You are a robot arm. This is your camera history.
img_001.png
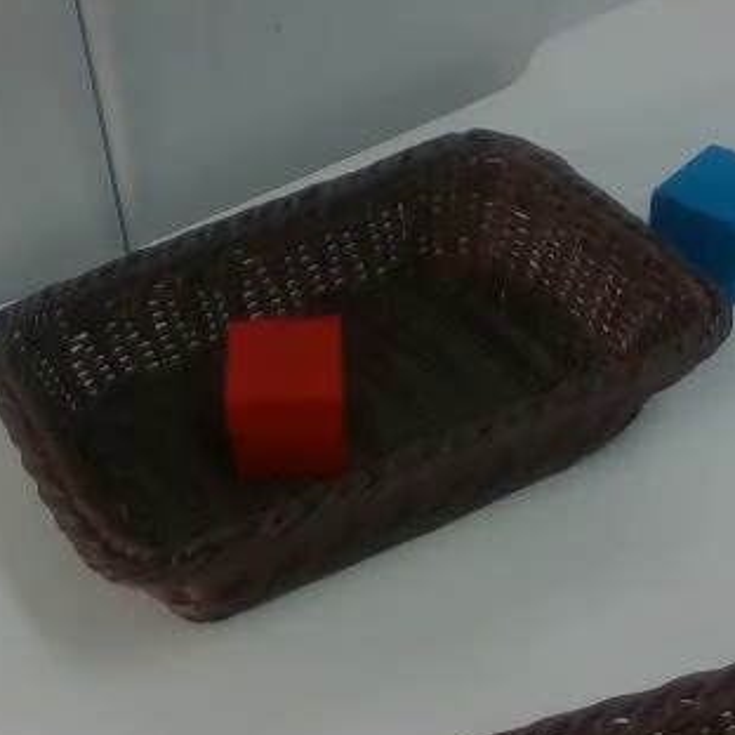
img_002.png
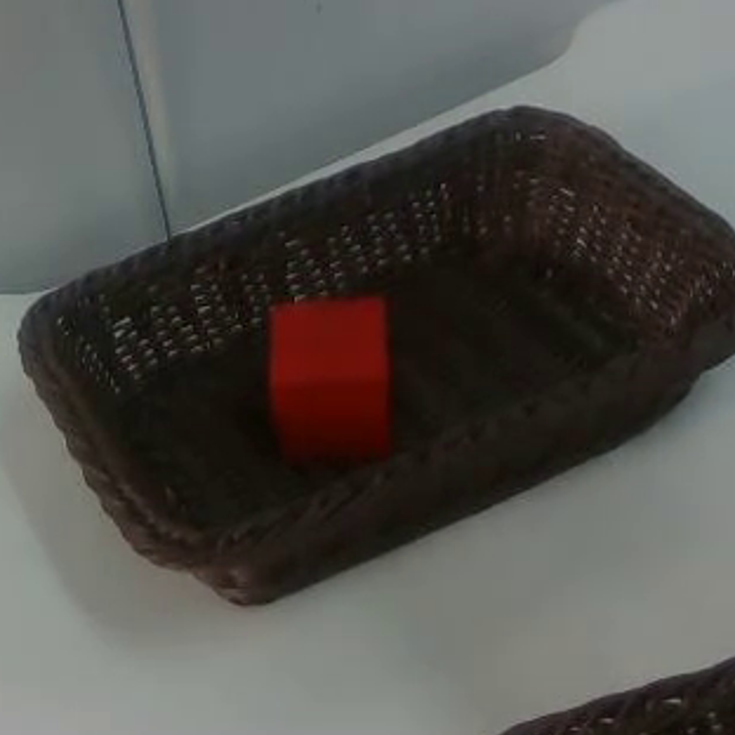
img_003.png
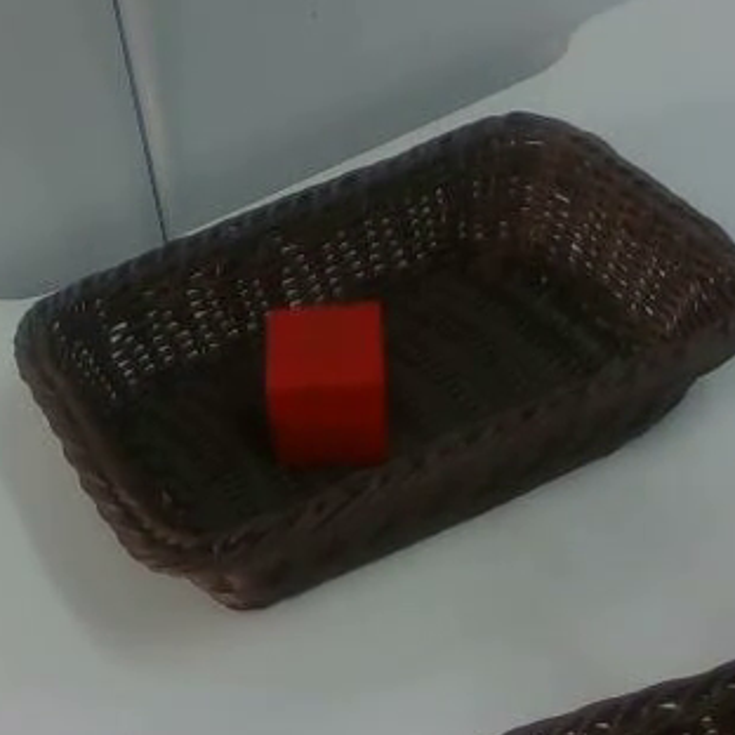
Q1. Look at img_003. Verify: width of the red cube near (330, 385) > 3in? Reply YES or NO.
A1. NO.

